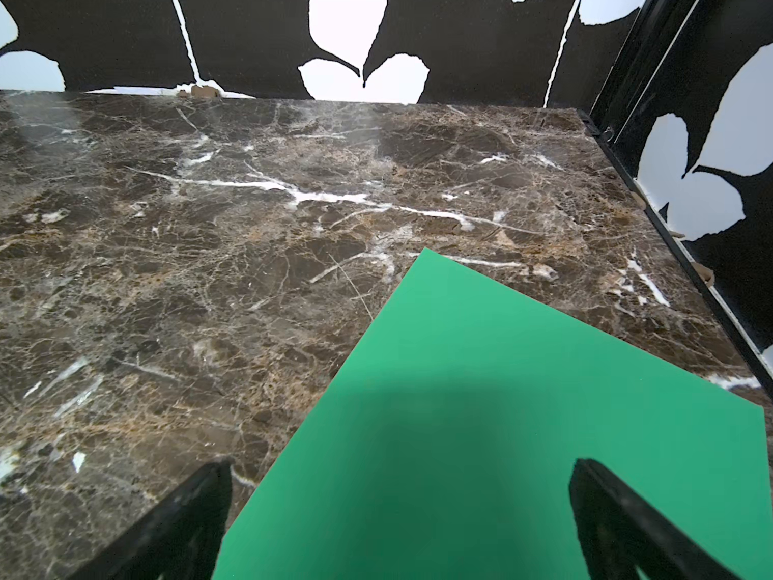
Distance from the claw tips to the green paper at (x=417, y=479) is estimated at 7cm.
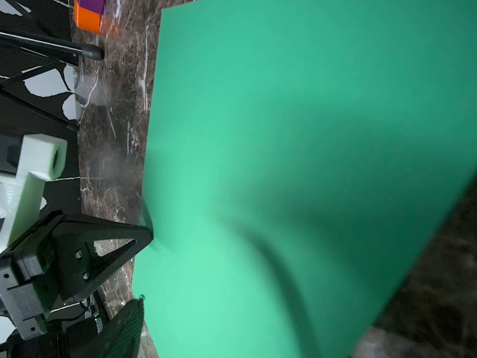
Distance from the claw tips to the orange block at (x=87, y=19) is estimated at 39cm.
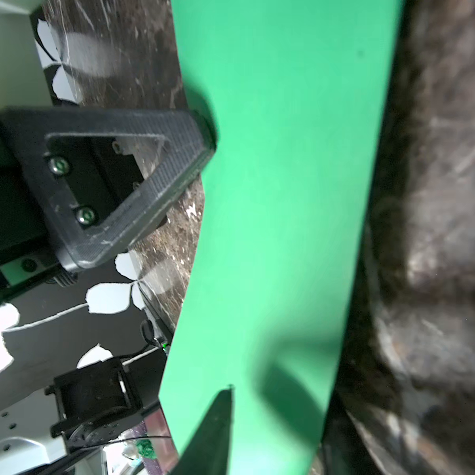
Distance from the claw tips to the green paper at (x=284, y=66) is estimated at 10cm.
